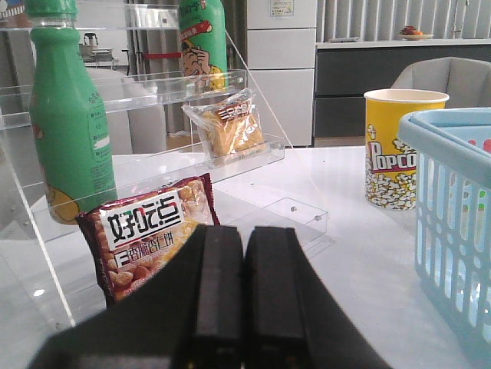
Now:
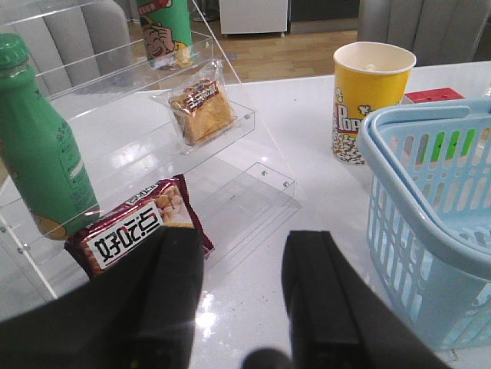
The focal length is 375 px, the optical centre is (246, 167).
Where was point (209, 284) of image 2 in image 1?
hidden
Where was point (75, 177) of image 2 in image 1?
[99, 149]
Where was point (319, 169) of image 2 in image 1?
[353, 212]
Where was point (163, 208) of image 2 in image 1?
[185, 201]
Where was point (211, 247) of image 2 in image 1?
hidden
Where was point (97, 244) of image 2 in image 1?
[110, 219]
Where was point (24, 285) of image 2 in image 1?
[19, 298]
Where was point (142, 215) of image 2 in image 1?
[162, 201]
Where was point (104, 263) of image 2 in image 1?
[114, 244]
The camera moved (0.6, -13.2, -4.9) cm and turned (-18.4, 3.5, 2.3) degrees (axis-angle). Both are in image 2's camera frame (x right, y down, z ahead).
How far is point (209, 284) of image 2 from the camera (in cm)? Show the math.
Match in image 1: hidden, so can't triangulate
Depth ≈ 47.3 cm
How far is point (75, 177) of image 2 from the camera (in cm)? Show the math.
Match in image 1: (99, 149)
Lens distortion: small
Corrected for the turn = (99, 149) rotated by (18.4, -3.5, -2.3) degrees = (57, 27)
Shift in y = 27 - 177 = -150 px
Pixels from centre = 27 - 167 = -140 px
Depth = (focal length · move down - pixels from centre · move ahead) / shift = (375 · (-13.2) - (-140) · (-4.9)) / (-150) = (-4950 - 686) / (-150) = -5636 / (-150) = 37.6 cm
